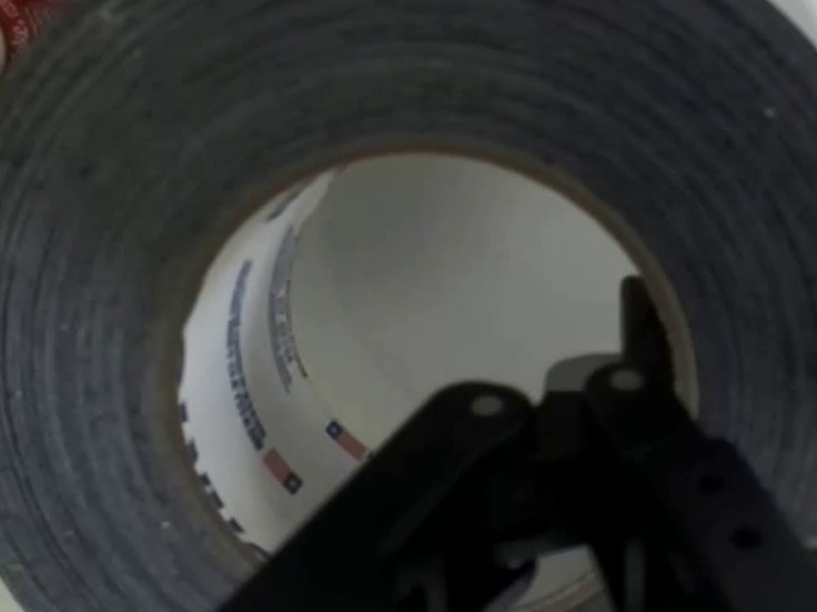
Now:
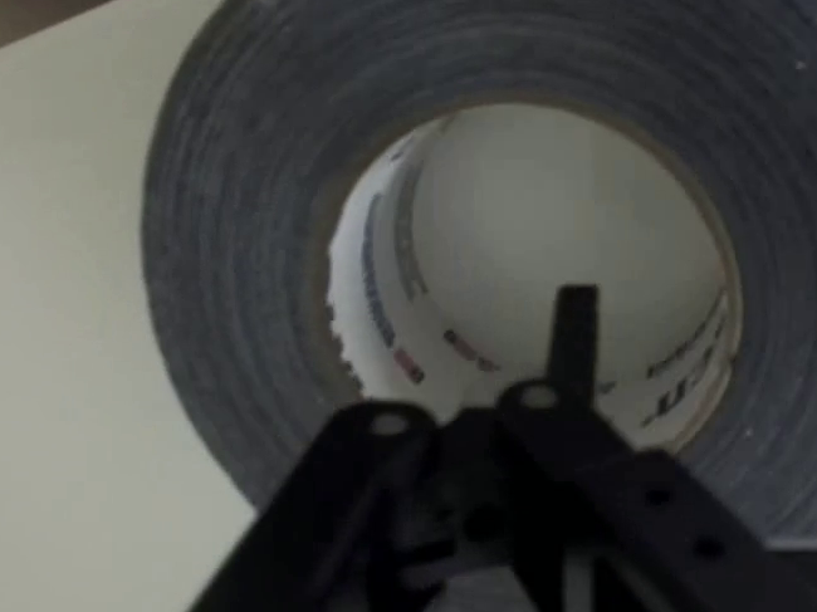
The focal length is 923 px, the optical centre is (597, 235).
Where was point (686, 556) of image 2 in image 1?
on the gripper
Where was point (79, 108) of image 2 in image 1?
hidden
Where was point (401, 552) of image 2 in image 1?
on the gripper
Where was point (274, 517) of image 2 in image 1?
on the gripper
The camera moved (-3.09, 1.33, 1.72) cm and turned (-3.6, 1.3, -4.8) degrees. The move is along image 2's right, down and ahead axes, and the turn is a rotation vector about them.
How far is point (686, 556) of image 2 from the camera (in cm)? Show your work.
Match in image 1: it moves with the camera, so can't triangulate
Estimated depth ≈ 8.5 cm
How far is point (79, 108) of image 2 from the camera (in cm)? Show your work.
Match in image 1: hidden, so can't triangulate
Estimated depth ≈ 21.5 cm
